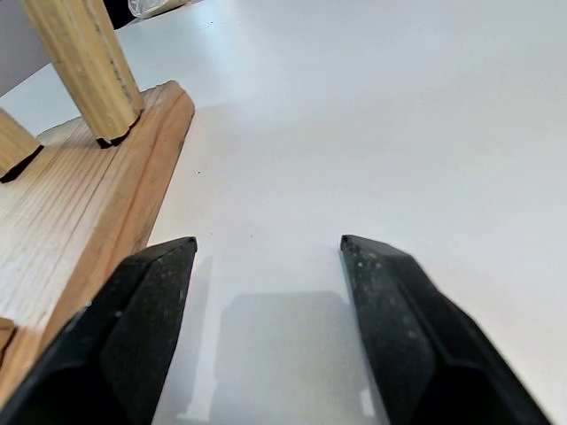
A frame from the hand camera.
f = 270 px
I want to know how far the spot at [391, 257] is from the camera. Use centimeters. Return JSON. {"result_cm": 7.2}
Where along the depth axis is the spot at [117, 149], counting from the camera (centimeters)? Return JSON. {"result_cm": 16.5}
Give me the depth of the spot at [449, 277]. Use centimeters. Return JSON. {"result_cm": 8.4}
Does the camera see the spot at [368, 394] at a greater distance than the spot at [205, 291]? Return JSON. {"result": false}
